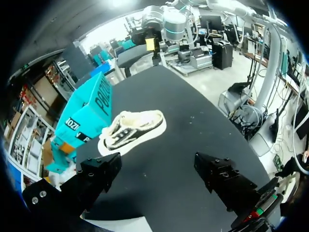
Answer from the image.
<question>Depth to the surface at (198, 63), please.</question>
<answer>1642 millimetres</answer>
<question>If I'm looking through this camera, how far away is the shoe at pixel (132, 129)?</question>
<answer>265 millimetres</answer>
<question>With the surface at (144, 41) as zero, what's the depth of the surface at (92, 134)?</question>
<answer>92 millimetres</answer>
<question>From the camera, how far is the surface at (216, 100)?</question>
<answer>1227 millimetres</answer>
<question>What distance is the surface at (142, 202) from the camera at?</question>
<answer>211 millimetres</answer>
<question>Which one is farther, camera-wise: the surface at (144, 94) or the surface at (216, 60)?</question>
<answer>the surface at (216, 60)</answer>
